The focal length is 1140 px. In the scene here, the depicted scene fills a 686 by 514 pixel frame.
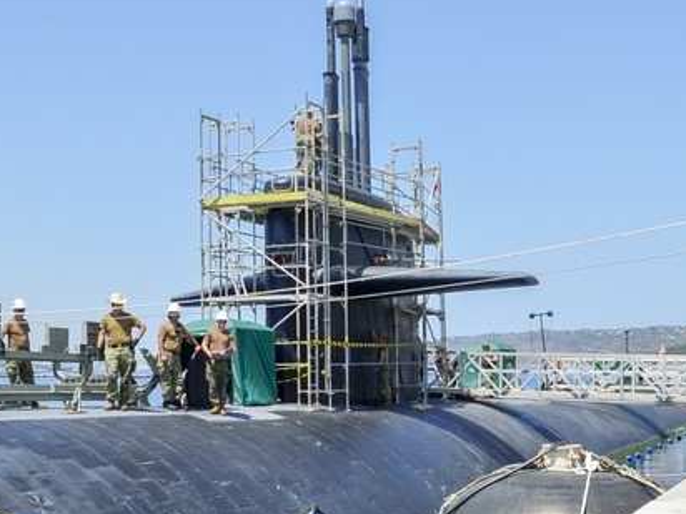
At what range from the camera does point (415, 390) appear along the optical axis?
30.2m

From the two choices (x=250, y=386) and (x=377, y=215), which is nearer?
(x=250, y=386)

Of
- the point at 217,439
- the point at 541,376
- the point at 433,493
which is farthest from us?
the point at 541,376

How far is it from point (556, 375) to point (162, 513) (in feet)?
112

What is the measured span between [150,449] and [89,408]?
4321 millimetres

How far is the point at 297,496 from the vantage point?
56.8ft

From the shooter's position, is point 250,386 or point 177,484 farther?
point 250,386

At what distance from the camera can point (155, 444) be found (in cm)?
1640

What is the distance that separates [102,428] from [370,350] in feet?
40.5

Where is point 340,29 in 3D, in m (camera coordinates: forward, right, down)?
(34.73, -0.07, -6.82)

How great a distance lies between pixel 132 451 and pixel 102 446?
45cm

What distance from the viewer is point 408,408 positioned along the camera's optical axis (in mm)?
28179

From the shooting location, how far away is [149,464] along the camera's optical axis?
50.8 ft

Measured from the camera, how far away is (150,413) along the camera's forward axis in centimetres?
1913

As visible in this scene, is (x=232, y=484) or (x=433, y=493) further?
(x=433, y=493)

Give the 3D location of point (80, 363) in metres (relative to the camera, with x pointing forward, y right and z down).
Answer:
(20.21, -4.63, 1.88)

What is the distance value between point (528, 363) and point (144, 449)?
36.4 meters

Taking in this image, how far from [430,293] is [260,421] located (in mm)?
7069

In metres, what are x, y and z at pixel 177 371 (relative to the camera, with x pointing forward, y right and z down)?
(20.88, -3.03, 2.10)

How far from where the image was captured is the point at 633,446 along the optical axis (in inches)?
1553

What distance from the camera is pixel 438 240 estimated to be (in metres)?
32.7

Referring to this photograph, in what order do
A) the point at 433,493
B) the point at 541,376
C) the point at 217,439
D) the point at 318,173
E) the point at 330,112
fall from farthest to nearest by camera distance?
the point at 541,376
the point at 330,112
the point at 318,173
the point at 433,493
the point at 217,439

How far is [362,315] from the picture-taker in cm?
2760
